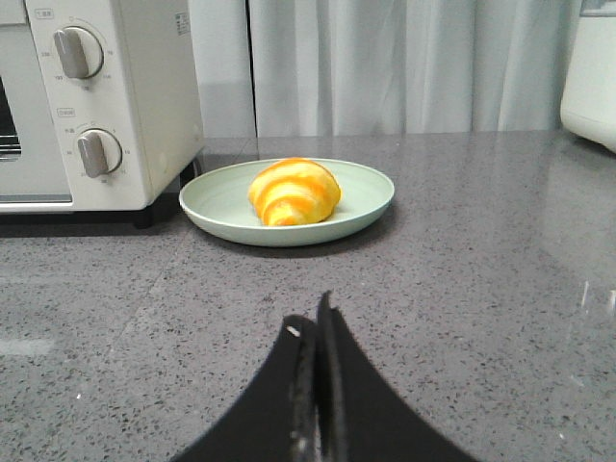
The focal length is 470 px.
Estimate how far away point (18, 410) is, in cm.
22.9
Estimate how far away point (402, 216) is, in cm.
43.9
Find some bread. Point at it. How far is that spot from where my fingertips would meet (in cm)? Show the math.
Where the fingertips would meet: at (317, 349), depth: about 11.7 cm
Bread: at (295, 192), depth: about 39.3 cm
Forward = object depth - fingertip depth = 39.3 - 11.7 = 27.6 cm
Right of the fingertips: about -1.1 cm
Down from the fingertips: about -5.5 cm
Straight-line distance = sqrt(forward^2 + right^2 + down^2) = sqrt(27.6^2 + (-1.1)^2 + (-5.5)^2) = 28.2 cm
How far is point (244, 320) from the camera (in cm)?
29.2
